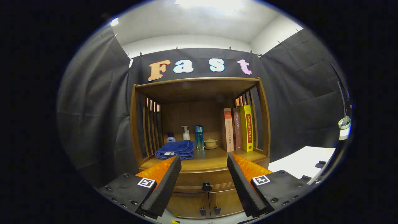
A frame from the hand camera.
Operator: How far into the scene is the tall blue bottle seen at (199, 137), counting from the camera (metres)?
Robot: 0.658 metres
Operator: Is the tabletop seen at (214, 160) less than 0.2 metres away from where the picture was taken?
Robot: no
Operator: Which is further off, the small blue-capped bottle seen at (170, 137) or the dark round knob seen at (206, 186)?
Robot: the small blue-capped bottle
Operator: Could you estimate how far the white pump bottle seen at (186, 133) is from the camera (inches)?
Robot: 26.7 inches
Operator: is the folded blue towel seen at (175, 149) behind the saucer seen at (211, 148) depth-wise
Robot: no
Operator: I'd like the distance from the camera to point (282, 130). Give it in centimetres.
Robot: 105.9 centimetres
